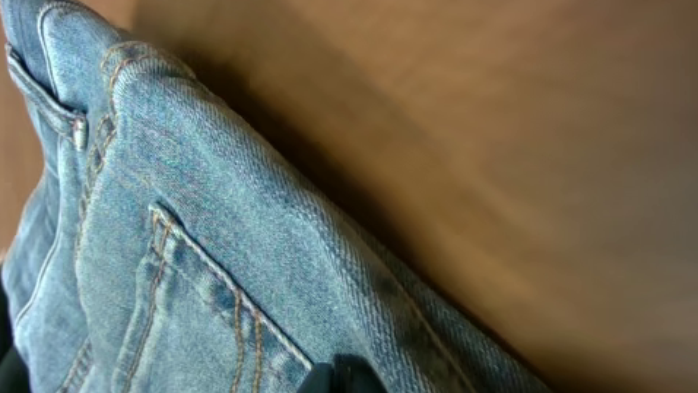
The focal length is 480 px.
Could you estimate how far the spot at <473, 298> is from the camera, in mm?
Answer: It's roughly 80 millimeters from the lens.
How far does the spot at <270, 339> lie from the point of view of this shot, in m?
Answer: It's roughly 0.113 meters from the lens.
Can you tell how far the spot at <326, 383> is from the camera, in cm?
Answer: 7.9 centimeters, roughly.
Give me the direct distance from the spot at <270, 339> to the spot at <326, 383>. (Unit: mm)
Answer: About 37 millimeters.
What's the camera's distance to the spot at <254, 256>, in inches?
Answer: It's about 4.5 inches away.
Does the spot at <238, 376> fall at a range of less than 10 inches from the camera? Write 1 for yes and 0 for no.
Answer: 1
